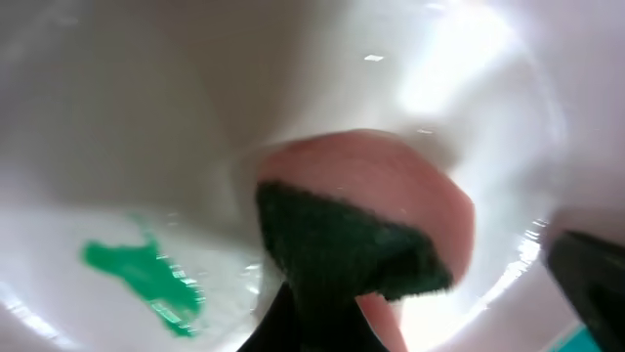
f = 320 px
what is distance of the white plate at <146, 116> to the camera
The camera is 7.1 cm from the white plate at <146, 116>.
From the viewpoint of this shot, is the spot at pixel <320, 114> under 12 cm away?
Yes.
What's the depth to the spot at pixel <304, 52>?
The spot at pixel <304, 52> sits about 7.0 cm away.
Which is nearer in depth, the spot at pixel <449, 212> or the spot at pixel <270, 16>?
The closer one is the spot at pixel <270, 16>.
